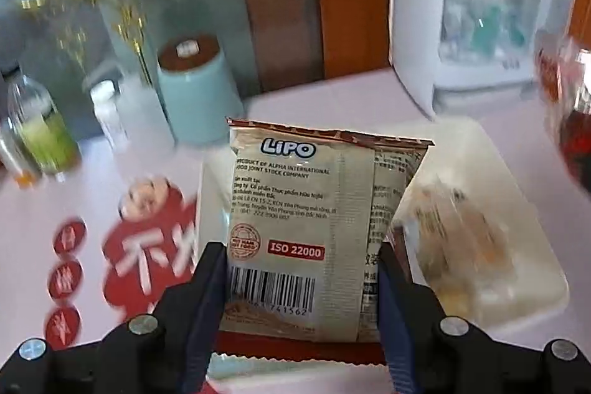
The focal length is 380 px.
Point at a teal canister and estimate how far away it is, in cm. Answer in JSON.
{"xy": [200, 96], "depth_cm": 48.5}
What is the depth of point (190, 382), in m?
0.069
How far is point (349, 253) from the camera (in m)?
0.106
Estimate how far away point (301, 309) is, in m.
0.103
